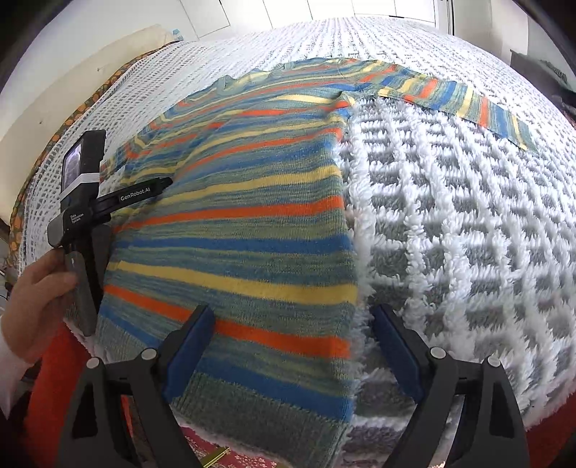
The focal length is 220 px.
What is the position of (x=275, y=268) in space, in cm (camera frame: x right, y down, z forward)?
(-0.7, 1.2, 12.1)

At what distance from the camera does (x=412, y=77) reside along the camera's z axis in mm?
213

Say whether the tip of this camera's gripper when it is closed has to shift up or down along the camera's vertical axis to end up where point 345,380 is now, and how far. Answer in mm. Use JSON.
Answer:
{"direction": "down", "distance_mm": 20}

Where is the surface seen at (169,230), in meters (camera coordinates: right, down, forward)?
(-0.100, -0.014, 0.167)

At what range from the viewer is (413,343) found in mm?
73

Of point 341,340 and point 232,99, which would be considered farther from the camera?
point 232,99

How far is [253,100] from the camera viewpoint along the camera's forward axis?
0.271m

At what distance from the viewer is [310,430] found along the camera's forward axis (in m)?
0.071

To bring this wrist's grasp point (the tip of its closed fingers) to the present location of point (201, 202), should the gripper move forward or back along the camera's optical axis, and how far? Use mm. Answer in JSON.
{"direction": "forward", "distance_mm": 42}

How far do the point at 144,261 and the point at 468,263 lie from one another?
233 mm

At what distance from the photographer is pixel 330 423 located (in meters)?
0.070

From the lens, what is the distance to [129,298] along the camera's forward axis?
144mm

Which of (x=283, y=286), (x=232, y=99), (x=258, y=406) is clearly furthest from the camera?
(x=232, y=99)

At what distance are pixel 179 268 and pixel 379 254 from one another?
13.0cm

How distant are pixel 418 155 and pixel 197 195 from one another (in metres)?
0.189

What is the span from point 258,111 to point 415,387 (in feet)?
0.989

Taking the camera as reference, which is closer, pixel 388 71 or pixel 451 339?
pixel 451 339

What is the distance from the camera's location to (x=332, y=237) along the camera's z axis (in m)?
0.119

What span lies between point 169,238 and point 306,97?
231 millimetres

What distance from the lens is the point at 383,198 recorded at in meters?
0.135

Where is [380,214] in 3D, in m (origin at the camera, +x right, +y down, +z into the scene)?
(0.057, -0.021, 0.129)

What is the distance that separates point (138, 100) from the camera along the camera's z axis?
0.598 meters

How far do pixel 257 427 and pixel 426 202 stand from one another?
0.534 feet

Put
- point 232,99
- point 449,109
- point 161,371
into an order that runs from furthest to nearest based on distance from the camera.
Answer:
point 232,99
point 449,109
point 161,371

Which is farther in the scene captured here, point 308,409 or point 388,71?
point 388,71

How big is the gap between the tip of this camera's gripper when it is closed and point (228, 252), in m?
0.052

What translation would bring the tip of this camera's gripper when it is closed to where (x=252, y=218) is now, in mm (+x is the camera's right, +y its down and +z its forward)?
(-25, -55, 15)
